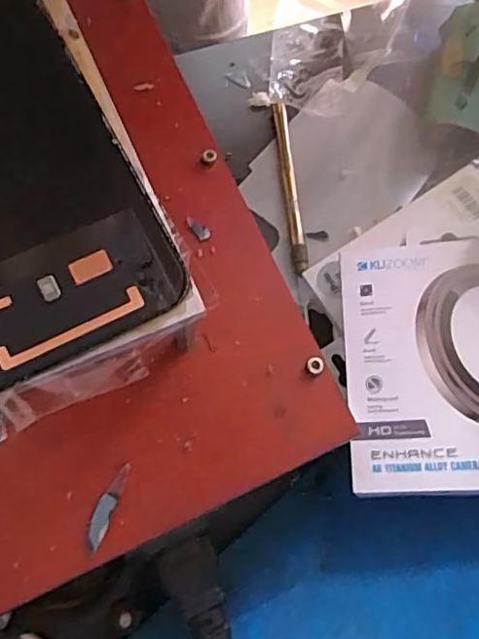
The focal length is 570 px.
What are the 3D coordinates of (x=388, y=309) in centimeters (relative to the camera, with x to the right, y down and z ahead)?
(6.5, -0.5, 24.3)

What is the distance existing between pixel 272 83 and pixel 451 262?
0.594ft

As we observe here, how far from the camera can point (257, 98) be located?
0.351 meters

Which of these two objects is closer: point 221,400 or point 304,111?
point 221,400

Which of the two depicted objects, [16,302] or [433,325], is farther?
[433,325]

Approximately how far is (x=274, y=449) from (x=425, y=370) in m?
0.072

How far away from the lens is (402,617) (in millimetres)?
227

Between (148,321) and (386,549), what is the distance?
0.153 meters

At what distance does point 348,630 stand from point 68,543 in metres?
0.115

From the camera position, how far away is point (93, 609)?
0.830 feet

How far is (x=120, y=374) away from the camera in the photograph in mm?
162

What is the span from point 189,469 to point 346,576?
9.0 cm

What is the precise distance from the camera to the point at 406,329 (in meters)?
0.238

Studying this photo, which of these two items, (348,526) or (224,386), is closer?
(224,386)

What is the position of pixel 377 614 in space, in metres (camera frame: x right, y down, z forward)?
(0.055, 0.117, 0.231)

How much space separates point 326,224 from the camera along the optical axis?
1.052ft

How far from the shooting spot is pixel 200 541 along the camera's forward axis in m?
0.226

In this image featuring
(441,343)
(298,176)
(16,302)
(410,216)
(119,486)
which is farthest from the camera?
(298,176)

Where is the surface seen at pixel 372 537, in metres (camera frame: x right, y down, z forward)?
(0.058, 0.093, 0.248)

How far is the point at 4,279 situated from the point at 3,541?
0.093 metres

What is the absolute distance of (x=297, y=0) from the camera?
4.798 ft

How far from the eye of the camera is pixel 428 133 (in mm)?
334

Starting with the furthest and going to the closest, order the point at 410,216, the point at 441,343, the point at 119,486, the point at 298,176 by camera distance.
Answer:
the point at 298,176 → the point at 410,216 → the point at 441,343 → the point at 119,486
